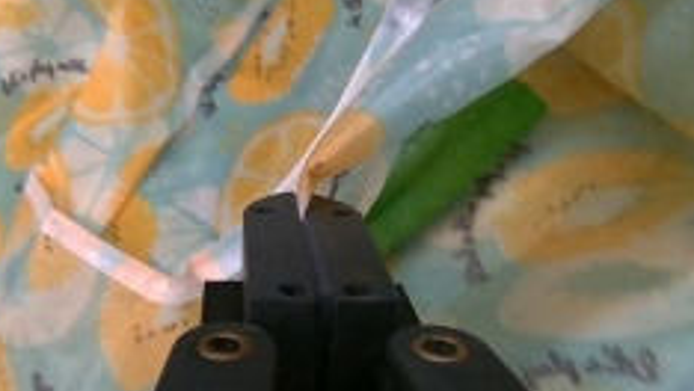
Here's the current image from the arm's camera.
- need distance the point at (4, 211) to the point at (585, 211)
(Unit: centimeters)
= 19.1
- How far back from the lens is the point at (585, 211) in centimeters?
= 17.7
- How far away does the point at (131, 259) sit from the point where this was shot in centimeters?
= 17.7
